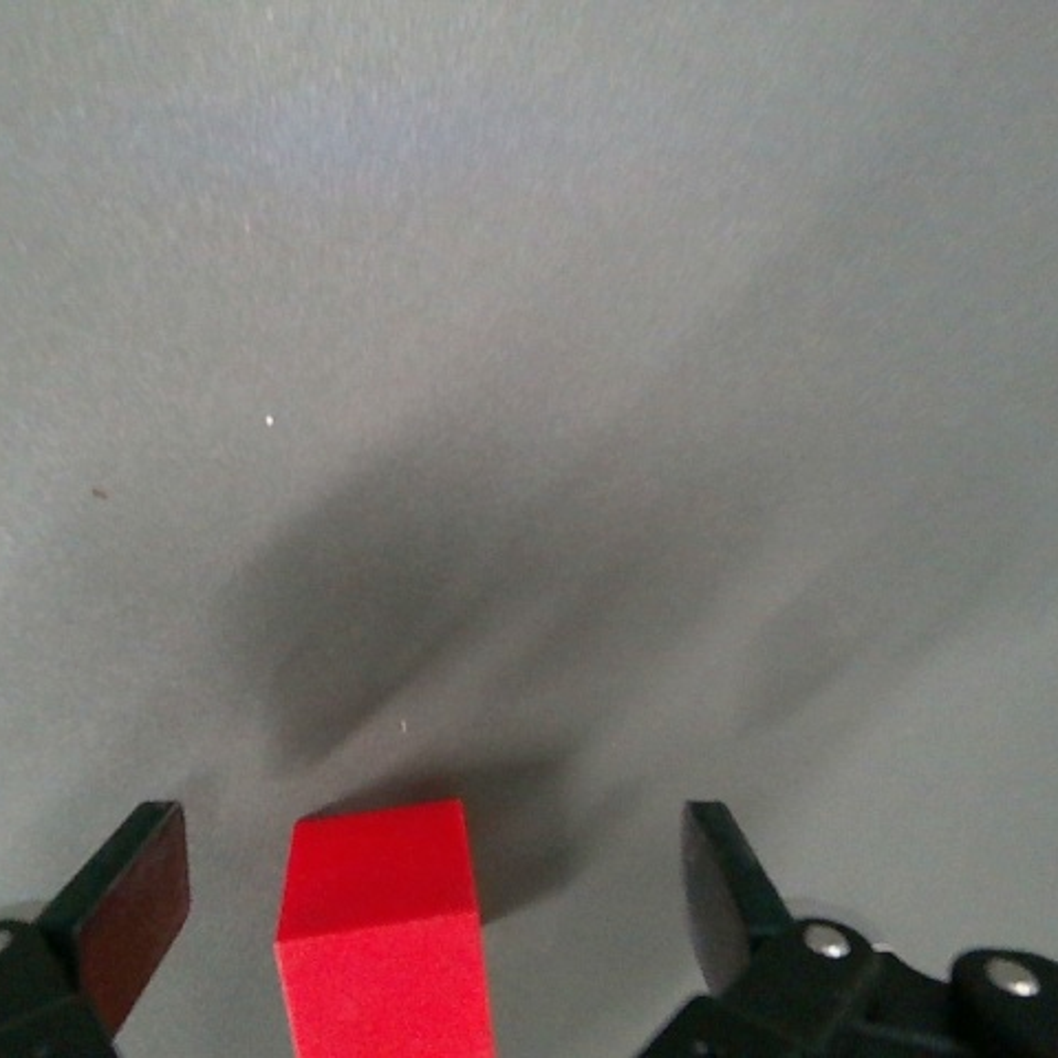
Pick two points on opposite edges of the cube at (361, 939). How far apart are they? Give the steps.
True size ≈ 3.3 cm
Endpoints: (277, 949), (479, 927)
Size in the image = sqrt((479 - 277)^2 + (949 - 927)^2) = 203 px
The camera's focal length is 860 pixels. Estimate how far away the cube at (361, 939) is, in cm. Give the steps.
Depth = focal length * true size / size in the image = 860 * 3.3 / 203 = 14.0 cm
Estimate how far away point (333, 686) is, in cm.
17.1
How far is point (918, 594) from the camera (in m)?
0.180
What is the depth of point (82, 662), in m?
0.165
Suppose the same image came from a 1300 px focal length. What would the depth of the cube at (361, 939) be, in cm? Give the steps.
Depth = focal length * true size / size in the image = 1300 * 3.3 / 203 = 21.1 cm
